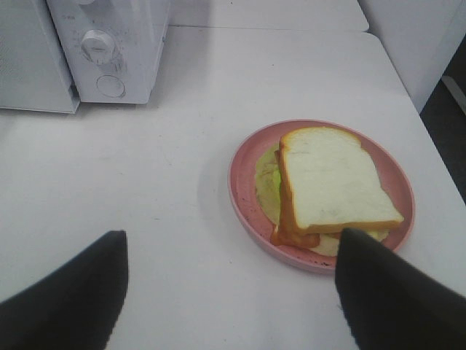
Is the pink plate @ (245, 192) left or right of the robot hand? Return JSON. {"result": "right"}
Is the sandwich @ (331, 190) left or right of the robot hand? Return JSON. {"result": "right"}
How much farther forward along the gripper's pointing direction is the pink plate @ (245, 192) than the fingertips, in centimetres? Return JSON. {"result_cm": 28.1}
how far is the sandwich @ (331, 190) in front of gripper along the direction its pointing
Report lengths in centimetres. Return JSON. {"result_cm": 23.9}
